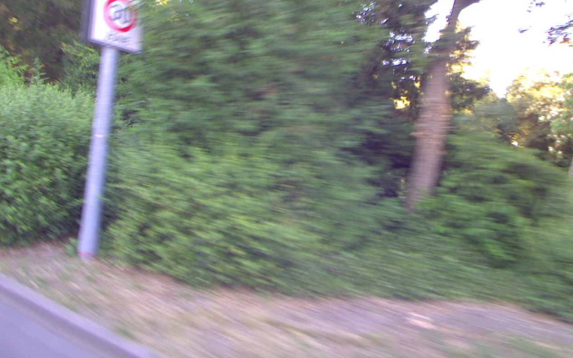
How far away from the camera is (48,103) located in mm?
6889

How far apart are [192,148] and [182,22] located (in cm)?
132

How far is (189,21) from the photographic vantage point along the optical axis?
4811 mm

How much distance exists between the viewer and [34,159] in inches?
207

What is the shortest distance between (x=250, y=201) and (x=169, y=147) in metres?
1.37

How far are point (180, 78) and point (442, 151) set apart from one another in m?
3.75

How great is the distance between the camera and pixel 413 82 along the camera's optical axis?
1198 cm

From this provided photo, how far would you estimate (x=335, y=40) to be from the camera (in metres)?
4.63

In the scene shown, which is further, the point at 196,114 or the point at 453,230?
the point at 453,230

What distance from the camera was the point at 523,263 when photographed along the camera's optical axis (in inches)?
234

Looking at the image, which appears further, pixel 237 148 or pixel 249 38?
pixel 249 38

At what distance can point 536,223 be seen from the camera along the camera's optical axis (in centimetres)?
620

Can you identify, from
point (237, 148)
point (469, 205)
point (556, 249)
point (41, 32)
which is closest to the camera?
point (237, 148)

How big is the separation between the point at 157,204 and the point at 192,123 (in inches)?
38.6

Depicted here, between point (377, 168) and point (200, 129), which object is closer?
point (200, 129)

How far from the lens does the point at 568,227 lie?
5509mm

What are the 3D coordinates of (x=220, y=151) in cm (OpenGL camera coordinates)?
(-70, 28, -482)

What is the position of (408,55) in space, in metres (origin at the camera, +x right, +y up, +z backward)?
(1.76, 1.70, -6.30)

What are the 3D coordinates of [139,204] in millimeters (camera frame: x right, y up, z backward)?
(-1528, -250, -4764)

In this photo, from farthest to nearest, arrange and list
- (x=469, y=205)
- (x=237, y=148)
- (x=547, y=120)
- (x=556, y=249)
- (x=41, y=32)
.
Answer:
(x=547, y=120)
(x=41, y=32)
(x=469, y=205)
(x=556, y=249)
(x=237, y=148)

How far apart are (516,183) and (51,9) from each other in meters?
15.6

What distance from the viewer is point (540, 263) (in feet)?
16.6

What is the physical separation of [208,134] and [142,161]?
2.58ft
